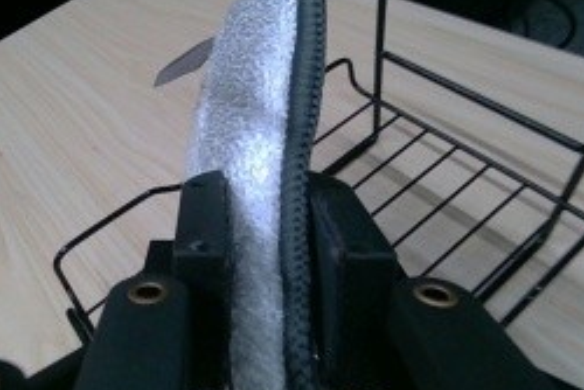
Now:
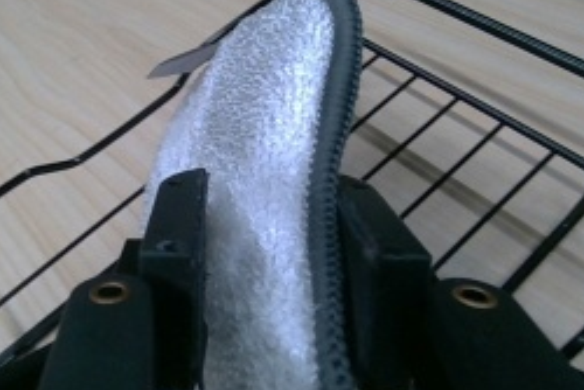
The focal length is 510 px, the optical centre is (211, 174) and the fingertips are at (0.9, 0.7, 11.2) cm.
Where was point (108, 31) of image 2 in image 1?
[184, 93]
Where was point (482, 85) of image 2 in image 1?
[476, 137]
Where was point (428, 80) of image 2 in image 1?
[435, 134]
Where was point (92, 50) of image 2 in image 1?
[172, 107]
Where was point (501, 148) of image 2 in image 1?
[486, 182]
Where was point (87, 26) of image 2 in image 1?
[167, 89]
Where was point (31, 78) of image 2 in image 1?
[125, 128]
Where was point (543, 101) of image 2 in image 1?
[522, 150]
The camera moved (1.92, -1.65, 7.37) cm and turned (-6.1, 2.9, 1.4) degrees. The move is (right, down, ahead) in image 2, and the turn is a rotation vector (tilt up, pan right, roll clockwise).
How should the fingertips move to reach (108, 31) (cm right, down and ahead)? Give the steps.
In image 1: (184, 93)
Lens distortion: small
With the camera's turn undone = (184, 93) rotated by (6.1, -2.9, -1.4) degrees = (154, 37)
Parallax in x = 154 - 108 = 46 px
Pixels from centre = 154 - 211 = -57 px
Depth = (focal length × move right - pixels from centre × move ahead) / parallax = (510 × 1.92 - (-57) × 7.37) / 46 = (979.2 - (-420.09)) / 46 = 1399.29 / 46 = 30.4 cm
Right of the camera = (x - centre x) × depth / focal length = (108 - 211) × 30.4 / 510 = -6.1 cm
Down from the camera = (y - centre y) × depth / focal length = (31 - 174) × 30.4 / 510 = -8.5 cm
Offset = (right, down, depth) - fingertips = (-6.1, -8.5, 30.4) - (0.9, 0.7, 11.2) = (-7.0, -9.2, 19.2) cm
Between the fingers? no
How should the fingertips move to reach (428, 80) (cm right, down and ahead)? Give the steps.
In image 1: (435, 134)
Lens distortion: small
With the camera's turn undone = (435, 134) rotated by (6.1, -2.9, -1.4) degrees = (406, 75)
Parallax in x = 406 - 428 = -22 px
Pixels from centre = 406 - 211 = 195 px
Depth = (focal length × move right - pixels from centre × move ahead) / parallax = (510 × 1.92 - 195 × 7.37) / (-22) = (979.2 - 1437.15) / (-22) = -457.95 / (-22) = 20.8 cm
Right of the camera = (x - centre x) × depth / focal length = (428 - 211) × 20.8 / 510 = 8.9 cm
Down from the camera = (y - centre y) × depth / focal length = (80 - 174) × 20.8 / 510 = -3.8 cm
Offset = (right, down, depth) - fingertips = (8.9, -3.8, 20.8) - (0.9, 0.7, 11.2) = (8.0, -4.5, 9.6) cm
Between the fingers? no
